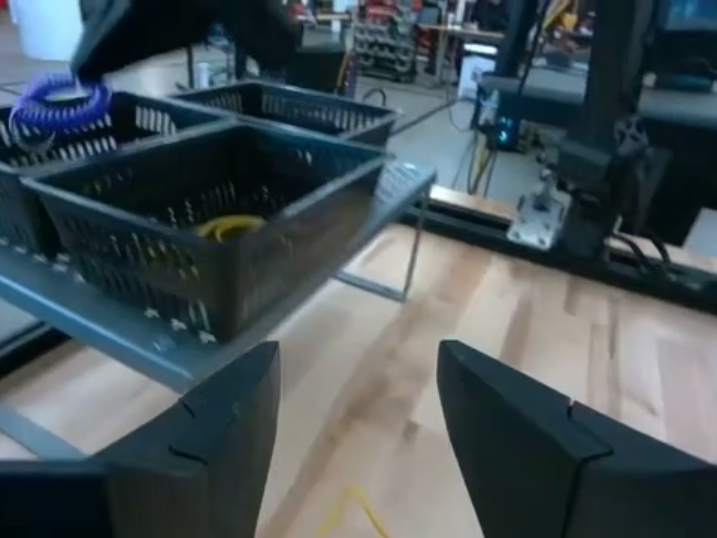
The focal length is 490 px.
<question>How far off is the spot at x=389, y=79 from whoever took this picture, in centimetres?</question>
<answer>That's 505 centimetres.</answer>
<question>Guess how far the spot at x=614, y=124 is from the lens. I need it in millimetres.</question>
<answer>Its depth is about 518 millimetres.</answer>
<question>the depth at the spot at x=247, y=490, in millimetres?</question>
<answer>Roughly 74 millimetres from the viewpoint.</answer>
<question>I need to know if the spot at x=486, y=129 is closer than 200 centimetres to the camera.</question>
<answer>yep</answer>
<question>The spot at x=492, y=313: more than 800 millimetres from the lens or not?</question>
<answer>nope</answer>
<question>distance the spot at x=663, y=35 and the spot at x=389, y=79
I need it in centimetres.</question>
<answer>Close to 434 centimetres.</answer>
